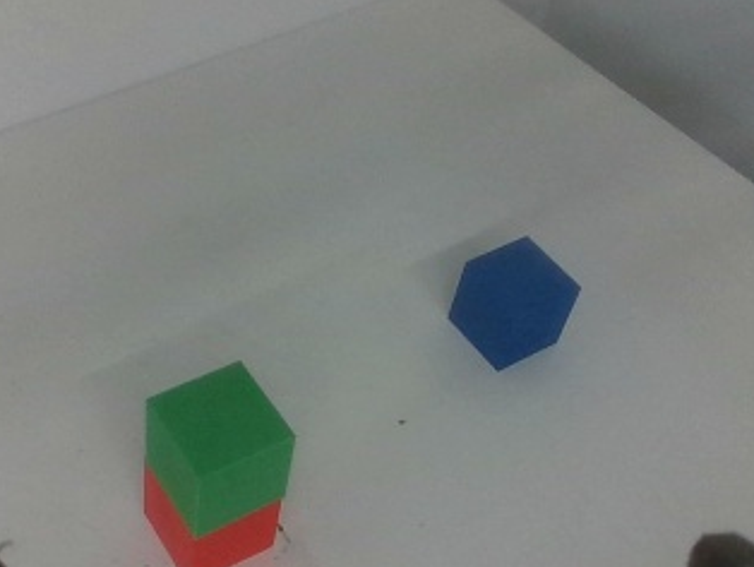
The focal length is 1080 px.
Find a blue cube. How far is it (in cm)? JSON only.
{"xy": [515, 299], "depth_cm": 62.7}
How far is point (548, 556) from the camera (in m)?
0.569
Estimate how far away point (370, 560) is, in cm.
55.9
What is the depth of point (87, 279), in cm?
66.5
